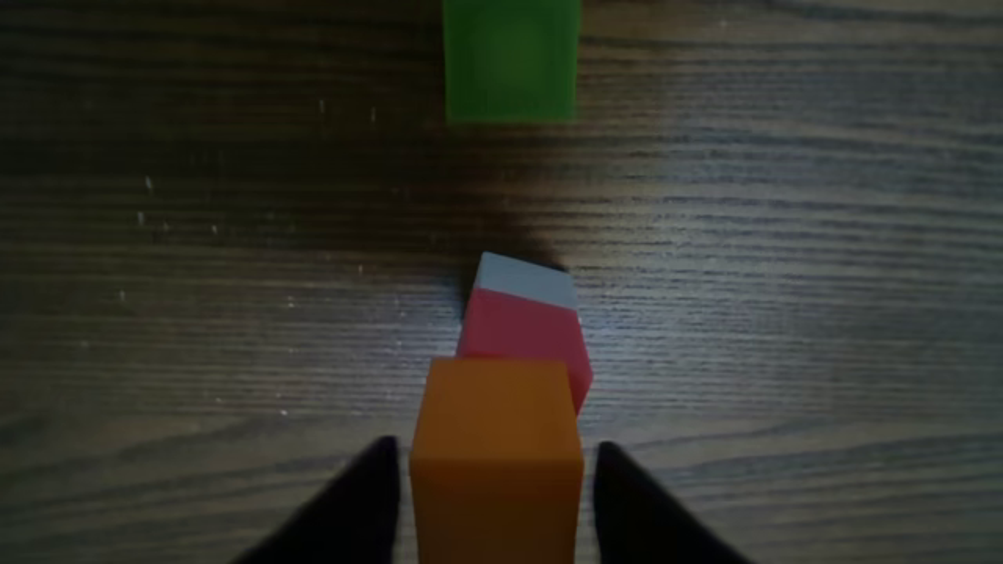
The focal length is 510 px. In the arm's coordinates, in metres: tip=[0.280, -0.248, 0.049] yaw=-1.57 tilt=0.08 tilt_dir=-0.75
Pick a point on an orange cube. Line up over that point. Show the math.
Orange cube: at (496, 453)
Going straight down, the gripper lands at: (491, 471)
Offset right in the image ≈ 0.001 m
Offset up in the image ≈ 0.017 m
Image right, in the arm's axes = (cos(yaw), sin(yaw)) = (cos(-1.57), sin(-1.57)) = (0.001, -1.000)
Image up, in the arm's axes = (-sin(yaw), cos(yaw)) = (1.000, 0.001)
Move = offset right × image right + offset up × image up = 0.001 × (0.001, -1.000) + 0.017 × (1.000, 0.001) = (0.017, -0.001) m
Goal = tip + move = (0.280, -0.248) + (0.017, -0.001) = (0.297, -0.249) m
Length of the move = √(0.017² + (-0.001)²) = 0.017 m
Lined up before moving (within 0.02 m)? 0.017 < 0.02, so yes
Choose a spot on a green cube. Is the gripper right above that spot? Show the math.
Green cube: at (510, 38)
Going straight down, the gripper lands at: (491, 471)
Offset right in the image ≈ 0.004 m
Offset up in the image ≈ 0.076 m
Image right, in the arm's axes = (cos(yaw), sin(yaw)) = (cos(-1.57), sin(-1.57)) = (0.001, -1.000)
Image up, in the arm's axes = (-sin(yaw), cos(yaw)) = (1.000, 0.001)
Move = offset right × image right + offset up × image up = 0.004 × (0.001, -1.000) + 0.076 × (1.000, 0.001) = (0.076, -0.004) m
Goal = tip + move = (0.280, -0.248) + (0.076, -0.004) = (0.356, -0.252) m
Length of the move = √(0.076² + (-0.004)²) = 0.076 m
Lined up (within 0.02 m)? 0.076 ≥ 0.02, so no
